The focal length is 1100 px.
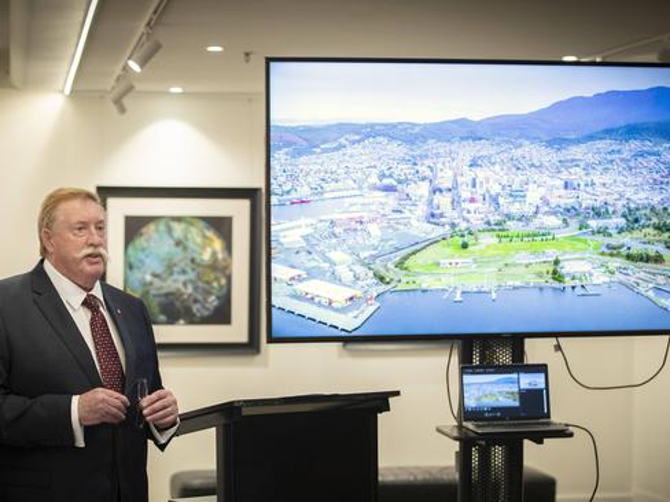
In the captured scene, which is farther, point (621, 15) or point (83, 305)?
point (621, 15)

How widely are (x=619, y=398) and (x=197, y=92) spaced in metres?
3.61

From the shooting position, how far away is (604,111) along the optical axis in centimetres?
369

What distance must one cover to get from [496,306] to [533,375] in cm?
25

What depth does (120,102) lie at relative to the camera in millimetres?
6497

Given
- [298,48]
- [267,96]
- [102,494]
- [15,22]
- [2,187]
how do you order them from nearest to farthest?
1. [102,494]
2. [267,96]
3. [15,22]
4. [298,48]
5. [2,187]

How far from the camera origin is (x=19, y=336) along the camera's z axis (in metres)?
2.85

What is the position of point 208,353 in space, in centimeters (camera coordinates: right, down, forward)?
(-85, 68, 731)

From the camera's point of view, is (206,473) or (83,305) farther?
(206,473)

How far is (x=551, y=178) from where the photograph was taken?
3.62 meters

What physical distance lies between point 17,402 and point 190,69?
3995 mm

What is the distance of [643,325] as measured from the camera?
3731 millimetres

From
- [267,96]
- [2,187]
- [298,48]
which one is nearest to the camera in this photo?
[267,96]

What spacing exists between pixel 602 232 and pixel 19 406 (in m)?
1.96

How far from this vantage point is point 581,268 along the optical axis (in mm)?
3657

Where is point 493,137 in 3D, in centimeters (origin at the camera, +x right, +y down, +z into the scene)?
(52, -37, 358)

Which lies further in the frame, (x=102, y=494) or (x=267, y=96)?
(x=267, y=96)

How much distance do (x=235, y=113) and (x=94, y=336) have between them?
4589 mm

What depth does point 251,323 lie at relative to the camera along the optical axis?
24.2 feet

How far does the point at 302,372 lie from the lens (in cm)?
740

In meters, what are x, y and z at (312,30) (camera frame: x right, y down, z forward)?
(-0.11, -1.09, 5.45)

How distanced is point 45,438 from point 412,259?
1323 millimetres

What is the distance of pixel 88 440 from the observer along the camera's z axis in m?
2.86
